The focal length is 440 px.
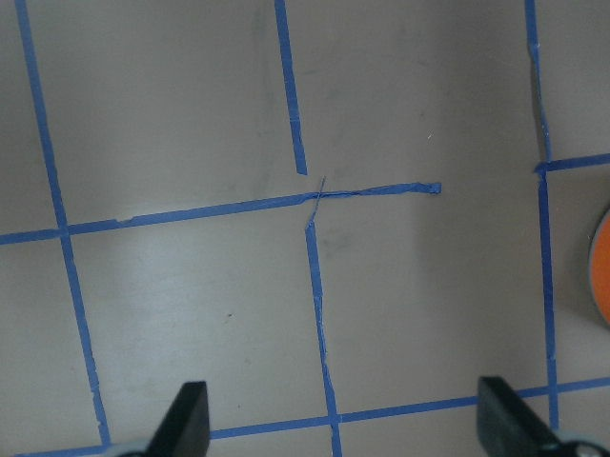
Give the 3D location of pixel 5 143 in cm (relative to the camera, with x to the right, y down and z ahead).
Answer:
(-29.6, -8.4, 43.2)

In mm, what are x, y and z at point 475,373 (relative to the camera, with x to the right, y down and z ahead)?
(180, 156, 476)

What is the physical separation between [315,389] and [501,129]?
1.083 ft

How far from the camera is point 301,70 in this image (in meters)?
0.43

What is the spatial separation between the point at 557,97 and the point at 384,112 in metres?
0.17

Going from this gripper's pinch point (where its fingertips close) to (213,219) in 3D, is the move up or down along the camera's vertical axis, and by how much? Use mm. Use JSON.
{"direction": "up", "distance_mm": 67}

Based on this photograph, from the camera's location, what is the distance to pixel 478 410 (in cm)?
14.5

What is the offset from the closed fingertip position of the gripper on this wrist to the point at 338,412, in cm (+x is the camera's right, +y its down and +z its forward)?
(2.3, 14.2, 31.9)

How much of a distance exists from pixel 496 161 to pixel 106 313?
1.402 ft

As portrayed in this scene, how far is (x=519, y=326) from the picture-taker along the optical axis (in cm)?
46.9

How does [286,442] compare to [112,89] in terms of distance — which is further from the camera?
[286,442]

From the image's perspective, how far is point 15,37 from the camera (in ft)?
1.37

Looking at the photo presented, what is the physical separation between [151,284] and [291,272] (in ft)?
0.47

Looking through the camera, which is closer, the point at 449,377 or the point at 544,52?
the point at 544,52

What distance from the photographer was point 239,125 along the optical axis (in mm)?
435

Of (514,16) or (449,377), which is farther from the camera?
(449,377)

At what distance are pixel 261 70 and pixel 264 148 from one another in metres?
0.07

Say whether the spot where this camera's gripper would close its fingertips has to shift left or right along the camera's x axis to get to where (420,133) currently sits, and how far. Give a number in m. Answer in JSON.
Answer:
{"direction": "right", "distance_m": 0.101}

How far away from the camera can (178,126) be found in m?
0.43

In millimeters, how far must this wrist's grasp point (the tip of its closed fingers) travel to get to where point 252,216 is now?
304

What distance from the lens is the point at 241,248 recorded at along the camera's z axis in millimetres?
453

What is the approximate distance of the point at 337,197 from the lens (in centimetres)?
44.6

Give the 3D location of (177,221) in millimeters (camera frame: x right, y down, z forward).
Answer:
(-130, -7, 447)

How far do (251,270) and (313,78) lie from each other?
201 millimetres

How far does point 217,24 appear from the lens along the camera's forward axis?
422mm
